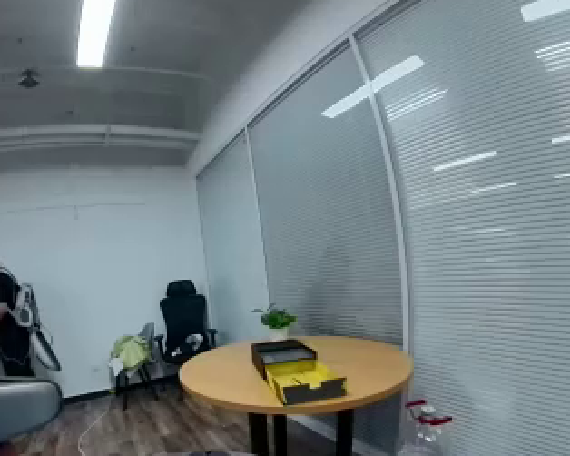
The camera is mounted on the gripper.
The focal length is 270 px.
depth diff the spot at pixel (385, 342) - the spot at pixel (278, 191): -2 ft
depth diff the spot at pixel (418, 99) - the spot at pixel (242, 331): -4 ft
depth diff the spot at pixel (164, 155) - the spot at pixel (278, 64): 4 ft
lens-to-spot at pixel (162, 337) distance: 8 ft
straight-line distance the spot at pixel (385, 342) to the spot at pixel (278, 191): 4 ft
